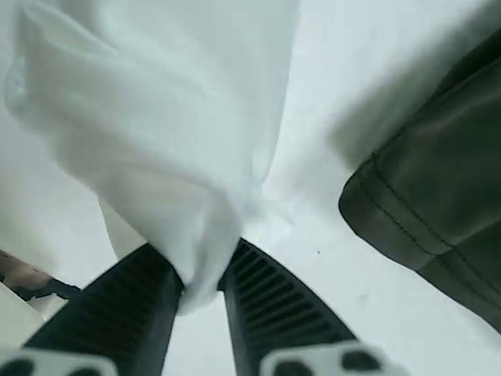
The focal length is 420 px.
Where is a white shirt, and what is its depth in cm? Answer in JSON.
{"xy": [153, 130], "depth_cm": 12.8}
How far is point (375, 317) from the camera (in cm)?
19.3
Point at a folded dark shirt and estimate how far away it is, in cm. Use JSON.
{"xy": [440, 204], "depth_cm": 13.3}
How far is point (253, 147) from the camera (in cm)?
14.7
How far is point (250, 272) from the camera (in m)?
0.11
